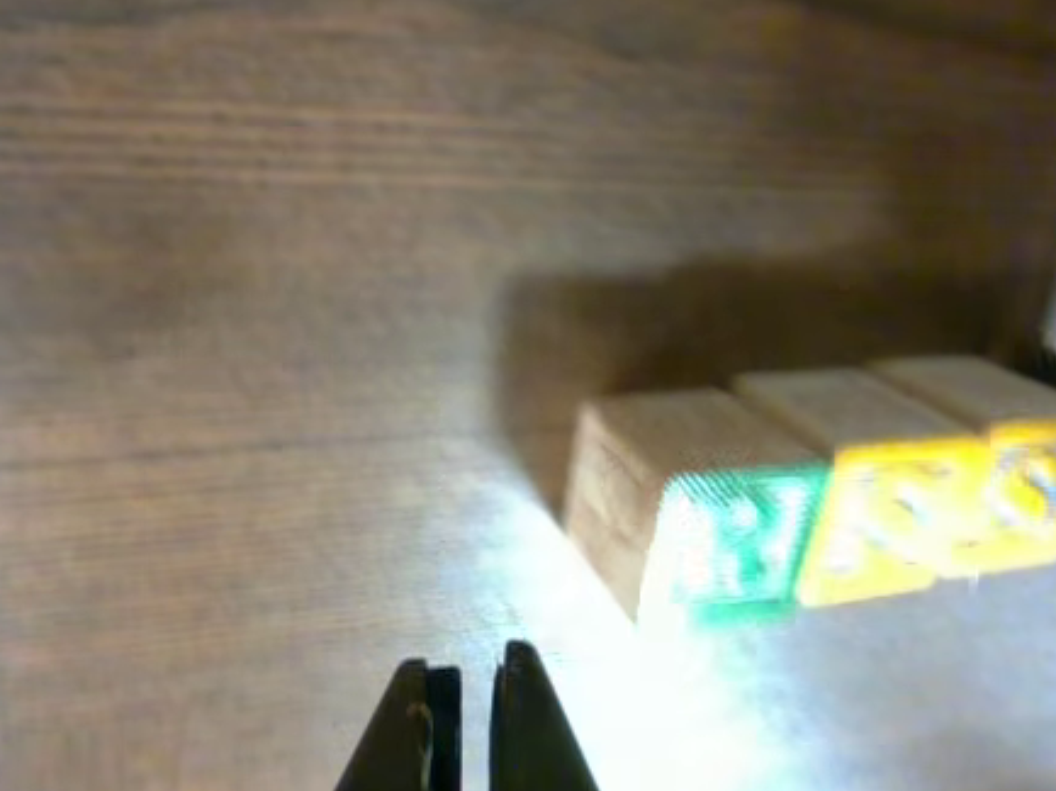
> Planning a pinch grasp on the ladybug-marked cube at [697, 487]: how wide is it (centimeters)?
Approx. 4.1 cm
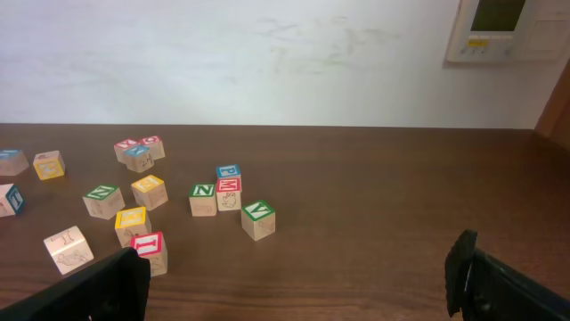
> Planning a pinch grasp on the blue-lettered cube at [137, 157]: how wide is it (centimeters)?
Approx. 4.0 cm
